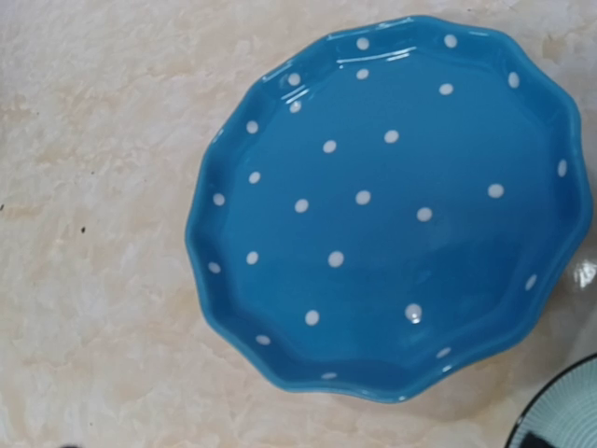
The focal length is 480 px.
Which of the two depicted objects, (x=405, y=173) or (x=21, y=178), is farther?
(x=21, y=178)

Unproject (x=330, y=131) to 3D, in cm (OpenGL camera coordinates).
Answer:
(2.0, 5.0, -25.2)

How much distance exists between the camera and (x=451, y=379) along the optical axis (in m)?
0.228

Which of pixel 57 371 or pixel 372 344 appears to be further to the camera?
pixel 57 371

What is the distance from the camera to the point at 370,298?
0.206 m

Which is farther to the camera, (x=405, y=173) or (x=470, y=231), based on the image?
(x=405, y=173)

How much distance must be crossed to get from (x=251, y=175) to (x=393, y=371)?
13.4 cm

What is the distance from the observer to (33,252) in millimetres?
363

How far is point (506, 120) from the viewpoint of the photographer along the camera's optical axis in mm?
206

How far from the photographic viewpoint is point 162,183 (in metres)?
0.334

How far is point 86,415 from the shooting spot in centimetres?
29.6

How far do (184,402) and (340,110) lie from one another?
194 millimetres

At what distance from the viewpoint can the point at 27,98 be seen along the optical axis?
438 mm

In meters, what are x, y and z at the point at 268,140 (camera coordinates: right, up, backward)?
(-0.015, 0.048, -0.269)

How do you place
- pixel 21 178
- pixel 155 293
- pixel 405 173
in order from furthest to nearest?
pixel 21 178 → pixel 155 293 → pixel 405 173

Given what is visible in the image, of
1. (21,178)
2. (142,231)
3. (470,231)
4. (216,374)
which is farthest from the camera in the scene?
(21,178)

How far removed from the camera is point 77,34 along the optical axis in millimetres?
442

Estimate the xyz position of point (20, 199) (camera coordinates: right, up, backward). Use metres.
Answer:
(-0.245, 0.023, -0.391)

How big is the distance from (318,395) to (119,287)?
0.159 m

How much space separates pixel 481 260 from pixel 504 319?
28 millimetres

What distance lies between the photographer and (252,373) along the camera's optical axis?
0.871 ft

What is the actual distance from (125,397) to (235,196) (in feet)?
0.497

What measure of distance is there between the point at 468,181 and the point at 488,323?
65mm
